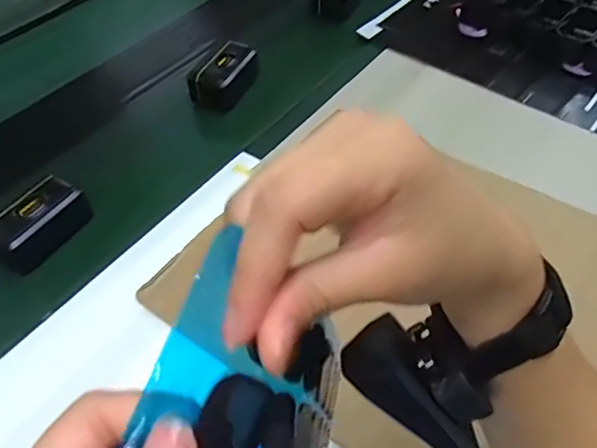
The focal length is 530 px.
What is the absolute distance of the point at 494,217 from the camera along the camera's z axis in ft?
0.60

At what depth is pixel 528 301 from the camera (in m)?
0.20

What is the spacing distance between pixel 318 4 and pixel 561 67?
1.062 ft

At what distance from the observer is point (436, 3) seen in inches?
29.39

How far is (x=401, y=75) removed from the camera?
656 mm

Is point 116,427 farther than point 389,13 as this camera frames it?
No

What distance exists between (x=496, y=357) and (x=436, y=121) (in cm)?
48.8

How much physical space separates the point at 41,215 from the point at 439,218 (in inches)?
15.62

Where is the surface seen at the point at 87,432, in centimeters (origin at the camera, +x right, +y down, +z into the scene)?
(-5.5, 5.4, 13.7)

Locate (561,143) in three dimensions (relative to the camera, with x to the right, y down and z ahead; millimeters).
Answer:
(287, -88, 581)

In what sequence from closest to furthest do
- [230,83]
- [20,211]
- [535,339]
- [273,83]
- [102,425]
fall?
[102,425]
[535,339]
[20,211]
[230,83]
[273,83]

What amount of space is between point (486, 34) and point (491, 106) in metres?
0.14

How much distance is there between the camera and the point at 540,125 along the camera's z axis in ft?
1.93

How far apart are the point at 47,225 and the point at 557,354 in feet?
1.31

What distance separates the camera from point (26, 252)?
44.9 cm

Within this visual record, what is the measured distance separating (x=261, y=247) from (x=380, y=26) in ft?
2.09

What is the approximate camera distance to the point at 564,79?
2.100 ft

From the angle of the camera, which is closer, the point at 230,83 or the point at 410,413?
the point at 410,413

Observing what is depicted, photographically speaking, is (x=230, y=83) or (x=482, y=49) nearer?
(x=230, y=83)

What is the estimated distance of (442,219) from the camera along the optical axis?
0.16 m

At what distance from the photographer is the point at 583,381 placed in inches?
11.08

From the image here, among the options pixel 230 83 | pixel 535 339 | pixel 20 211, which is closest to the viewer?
pixel 535 339

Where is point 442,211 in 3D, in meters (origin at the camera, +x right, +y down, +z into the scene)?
(0.042, -0.004, 0.156)
